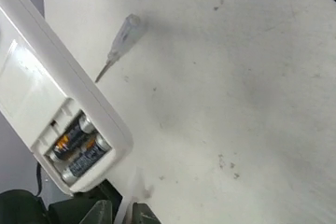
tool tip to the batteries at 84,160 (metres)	0.03
